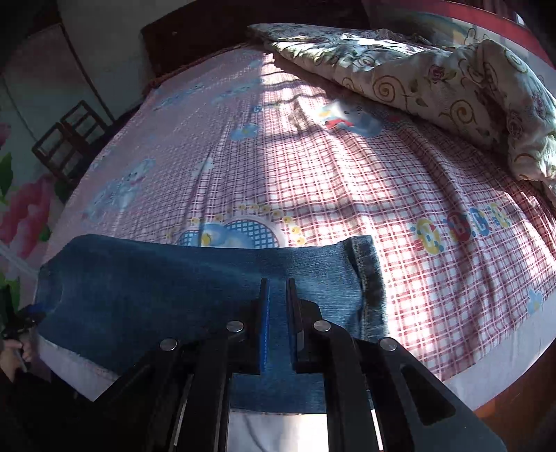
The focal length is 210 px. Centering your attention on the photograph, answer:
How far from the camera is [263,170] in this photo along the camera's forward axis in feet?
0.989

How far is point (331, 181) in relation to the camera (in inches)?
9.97

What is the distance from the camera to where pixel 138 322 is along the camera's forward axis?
16.0 cm

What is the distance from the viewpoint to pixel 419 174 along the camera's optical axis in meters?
0.223

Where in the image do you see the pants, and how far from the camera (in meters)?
[174, 288], 0.168 meters

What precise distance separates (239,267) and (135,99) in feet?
7.674

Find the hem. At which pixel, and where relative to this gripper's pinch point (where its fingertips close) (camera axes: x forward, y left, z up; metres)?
(368, 279), offset (0.037, -0.074, -0.002)

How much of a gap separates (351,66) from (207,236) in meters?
0.439

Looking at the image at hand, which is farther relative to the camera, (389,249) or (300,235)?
(300,235)

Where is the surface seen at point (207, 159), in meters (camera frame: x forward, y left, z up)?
(0.352, 0.125, 0.130)

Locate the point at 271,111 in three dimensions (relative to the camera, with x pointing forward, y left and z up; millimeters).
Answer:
(409, 14, 260)

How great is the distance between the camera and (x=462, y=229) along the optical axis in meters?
0.167

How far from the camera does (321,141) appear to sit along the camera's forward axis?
0.296 meters

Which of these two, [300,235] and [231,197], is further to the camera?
[231,197]

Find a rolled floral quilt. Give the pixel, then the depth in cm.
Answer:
(434,87), 20.9 cm

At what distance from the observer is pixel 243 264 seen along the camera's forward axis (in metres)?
0.208

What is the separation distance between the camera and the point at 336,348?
0.204 ft

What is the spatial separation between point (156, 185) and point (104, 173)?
0.402 meters

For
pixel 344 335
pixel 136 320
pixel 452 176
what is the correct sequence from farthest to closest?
pixel 452 176, pixel 136 320, pixel 344 335

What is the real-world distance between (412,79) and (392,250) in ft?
0.982
